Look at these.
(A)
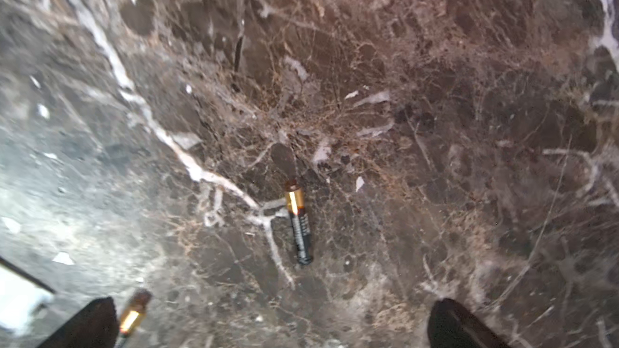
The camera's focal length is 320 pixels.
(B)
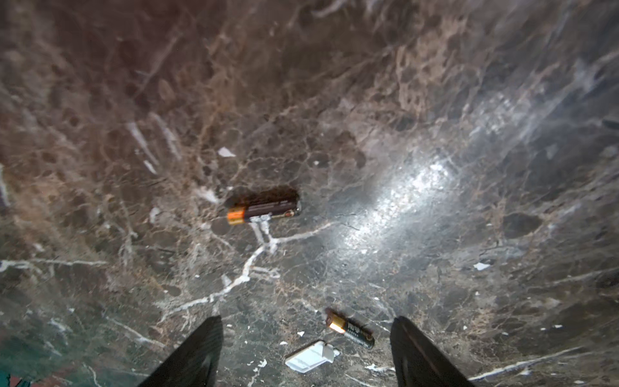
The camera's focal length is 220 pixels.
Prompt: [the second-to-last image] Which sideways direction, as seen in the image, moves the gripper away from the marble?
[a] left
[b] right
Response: b

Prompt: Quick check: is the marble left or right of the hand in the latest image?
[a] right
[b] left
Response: a

